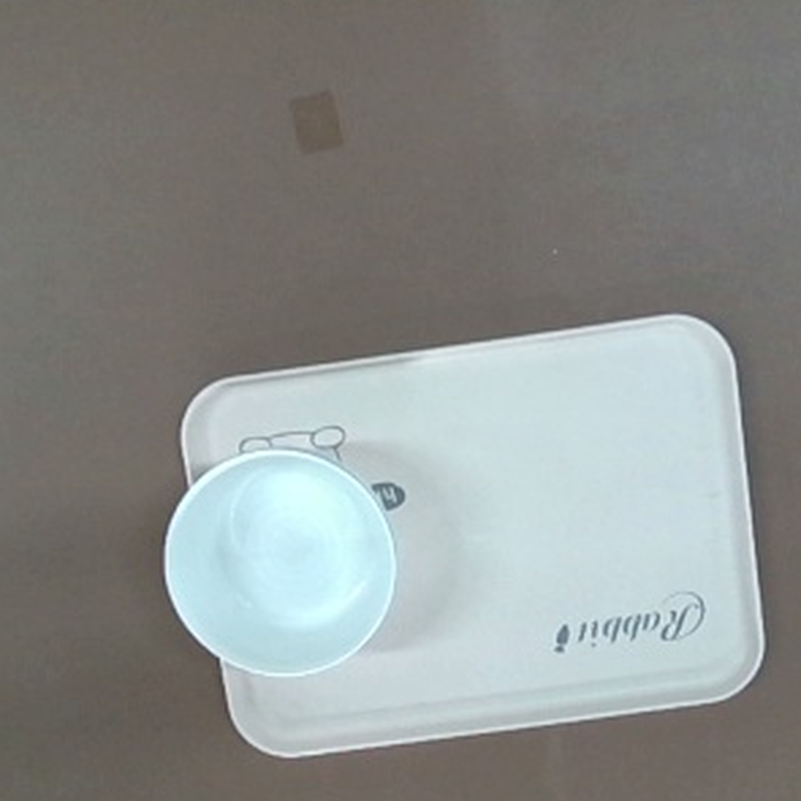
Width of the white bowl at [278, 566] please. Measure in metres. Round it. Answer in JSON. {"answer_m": 0.12}
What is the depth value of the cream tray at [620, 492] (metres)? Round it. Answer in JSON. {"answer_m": 0.58}
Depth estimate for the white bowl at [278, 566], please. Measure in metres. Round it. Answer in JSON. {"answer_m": 0.58}
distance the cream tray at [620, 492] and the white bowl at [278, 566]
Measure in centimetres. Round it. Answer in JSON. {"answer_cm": 19}
